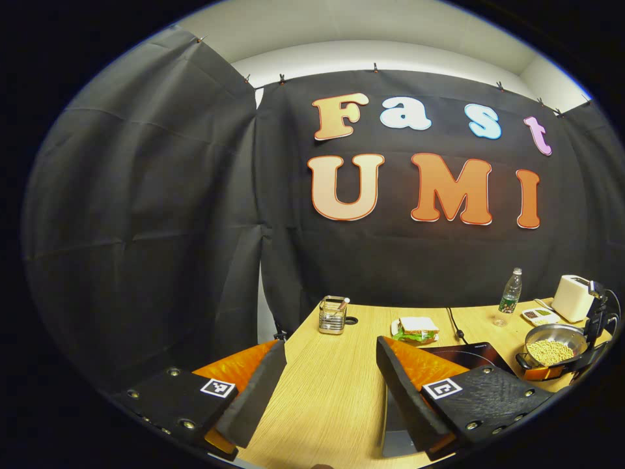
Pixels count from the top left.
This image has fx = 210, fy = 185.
Question: For this image, determine the depth of the surface at (x=489, y=329).
[1] 422.7 centimetres
[2] 196.1 centimetres
[3] 91.0 centimetres
[4] 42.2 centimetres
Answer: [4] 42.2 centimetres

Question: Work out how far the cooktop @ (x=466, y=354) is from the camera's viewpoint.
[1] 16.7 centimetres
[2] 10.1 centimetres
[3] 27.6 centimetres
[4] 6.1 centimetres
Answer: [3] 27.6 centimetres

Question: Work out how far the cooktop @ (x=466, y=354) is from the surface at (x=208, y=129).
[1] 71.9 centimetres
[2] 123.1 centimetres
[3] 361.1 centimetres
[4] 210.8 centimetres
Answer: [2] 123.1 centimetres

